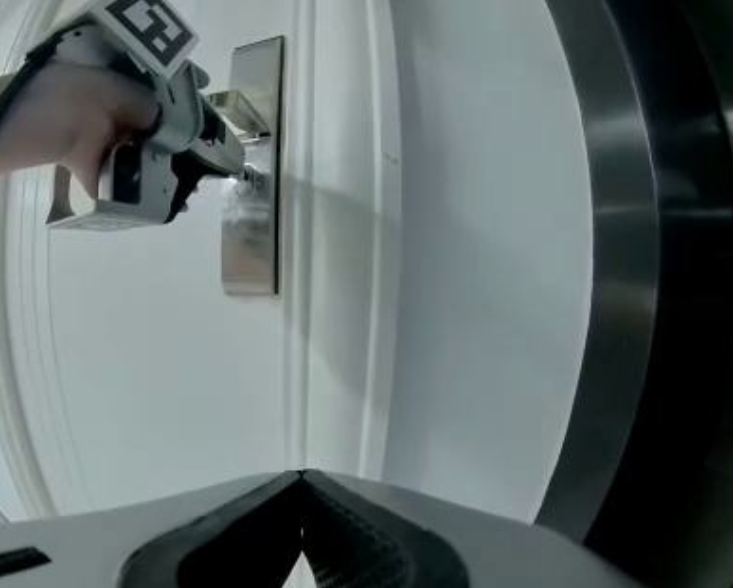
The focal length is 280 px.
> I want to know how far point <393, 71> is from the camera. A rough figure will do.
23 cm
> please estimate depth for point <393, 251>
A rough figure will do.
23 cm
> Give me the depth of point <110, 147>. A rough figure will do.
11 cm
> What's the distance from my viewpoint to point <184, 306>? A rough figure will do.
31 cm
> What is the true 3D distance from point <324, 420> to point <393, 251>? A rough figure will do.
16 cm
> For this image, determine the depth of point <324, 420>. A rough figure will do.
25 cm
> Please estimate how far point <110, 147> lies from point <483, 429>. A rough figure will do.
36 cm
> what is distance of point <474, 141> to the camera
A rough figure will do.
25 cm
